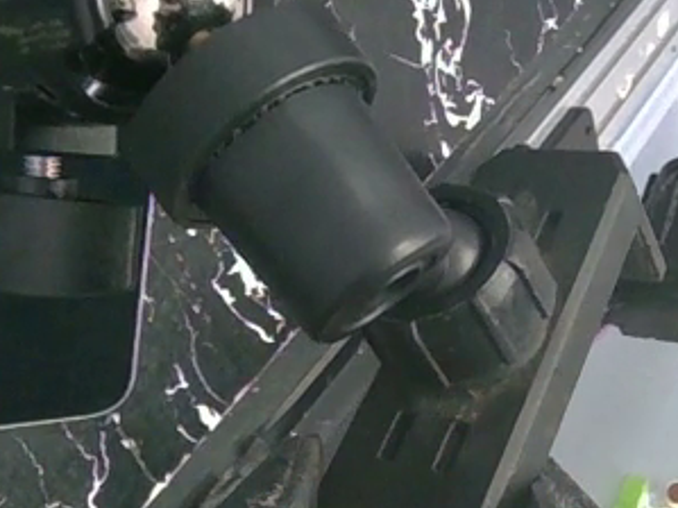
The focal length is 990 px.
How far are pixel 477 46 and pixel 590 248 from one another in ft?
1.287

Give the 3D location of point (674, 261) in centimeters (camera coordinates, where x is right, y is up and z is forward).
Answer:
(16.2, -0.4, 46.2)

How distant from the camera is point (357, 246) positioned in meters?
0.111

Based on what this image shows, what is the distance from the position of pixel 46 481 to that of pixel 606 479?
19.23 inches

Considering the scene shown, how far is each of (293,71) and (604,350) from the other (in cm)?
60.3

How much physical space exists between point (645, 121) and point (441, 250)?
0.612 metres

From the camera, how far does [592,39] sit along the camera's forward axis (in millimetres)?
621

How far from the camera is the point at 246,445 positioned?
40.5 centimetres

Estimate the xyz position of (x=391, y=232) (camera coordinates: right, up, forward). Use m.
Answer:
(0.006, 0.002, 0.112)

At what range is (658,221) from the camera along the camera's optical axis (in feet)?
1.565

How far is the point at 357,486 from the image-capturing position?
13.3cm

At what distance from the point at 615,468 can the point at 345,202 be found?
667mm

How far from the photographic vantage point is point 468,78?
0.504 metres

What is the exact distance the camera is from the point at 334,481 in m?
0.135

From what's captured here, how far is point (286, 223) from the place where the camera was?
0.110 metres

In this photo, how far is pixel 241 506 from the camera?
113mm

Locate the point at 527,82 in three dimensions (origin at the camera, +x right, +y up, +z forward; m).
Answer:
(0.106, 0.095, 0.555)
